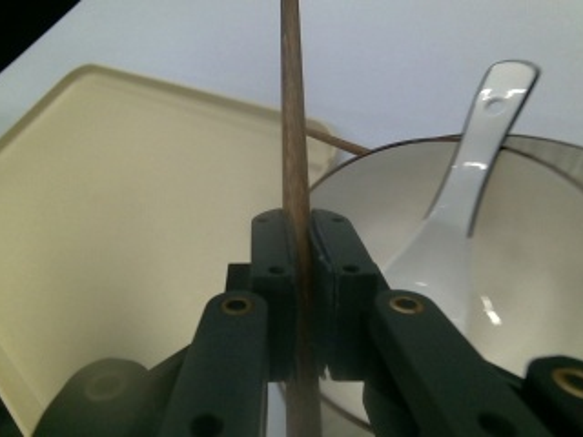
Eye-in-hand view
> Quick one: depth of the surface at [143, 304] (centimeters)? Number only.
25.3
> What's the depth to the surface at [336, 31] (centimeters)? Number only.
35.3
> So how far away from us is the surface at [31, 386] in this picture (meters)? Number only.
0.246
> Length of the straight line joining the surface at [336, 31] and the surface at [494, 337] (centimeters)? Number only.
29.0
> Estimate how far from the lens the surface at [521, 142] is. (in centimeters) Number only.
20.7
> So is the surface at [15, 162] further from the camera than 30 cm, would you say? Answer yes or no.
yes
